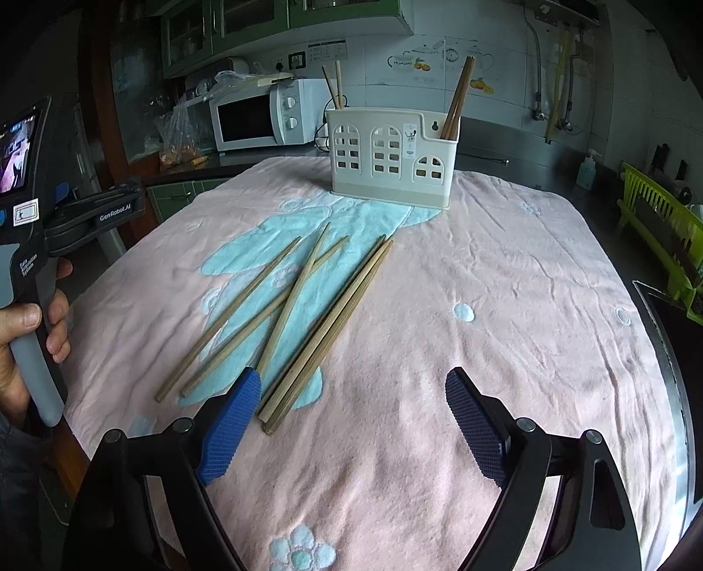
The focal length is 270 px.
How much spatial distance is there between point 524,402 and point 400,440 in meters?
0.096

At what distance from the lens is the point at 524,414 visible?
0.491 ft

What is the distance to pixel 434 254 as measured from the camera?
0.933 feet

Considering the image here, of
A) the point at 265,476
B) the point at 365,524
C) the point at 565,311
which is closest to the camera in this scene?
the point at 365,524

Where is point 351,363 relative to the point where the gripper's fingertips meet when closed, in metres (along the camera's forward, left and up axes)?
(0.064, 0.000, -0.010)

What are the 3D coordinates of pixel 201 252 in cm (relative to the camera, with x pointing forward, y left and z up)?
(31.2, 19.4, 6.1)

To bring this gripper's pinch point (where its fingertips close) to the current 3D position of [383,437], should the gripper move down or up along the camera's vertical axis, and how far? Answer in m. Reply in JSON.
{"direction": "down", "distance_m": 0.049}

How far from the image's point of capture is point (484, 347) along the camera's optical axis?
0.637 feet

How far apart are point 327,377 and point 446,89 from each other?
1134 mm

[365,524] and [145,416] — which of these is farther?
[145,416]

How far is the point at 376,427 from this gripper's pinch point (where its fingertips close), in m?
0.054

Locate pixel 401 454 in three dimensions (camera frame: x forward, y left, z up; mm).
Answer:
(141, -31, -94)

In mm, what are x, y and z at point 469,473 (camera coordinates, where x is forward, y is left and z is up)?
(127, -72, -105)

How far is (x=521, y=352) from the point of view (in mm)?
187

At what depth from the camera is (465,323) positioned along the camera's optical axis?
0.214 metres

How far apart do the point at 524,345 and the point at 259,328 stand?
227mm

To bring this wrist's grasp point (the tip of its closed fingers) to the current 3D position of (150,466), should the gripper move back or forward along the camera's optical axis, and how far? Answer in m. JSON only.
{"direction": "back", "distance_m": 0.078}

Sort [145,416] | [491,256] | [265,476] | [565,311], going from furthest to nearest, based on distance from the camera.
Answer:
[491,256], [565,311], [145,416], [265,476]

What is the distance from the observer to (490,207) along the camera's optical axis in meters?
0.386

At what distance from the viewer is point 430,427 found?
0.153 metres

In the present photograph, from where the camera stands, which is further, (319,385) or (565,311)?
(565,311)

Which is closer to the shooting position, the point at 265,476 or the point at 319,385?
the point at 265,476

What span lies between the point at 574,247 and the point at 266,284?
1.420 feet

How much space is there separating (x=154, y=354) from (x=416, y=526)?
246 millimetres

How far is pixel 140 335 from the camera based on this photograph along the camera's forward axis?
0.694 feet

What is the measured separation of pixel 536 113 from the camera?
2.225 feet

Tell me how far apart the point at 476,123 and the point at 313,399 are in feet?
3.707
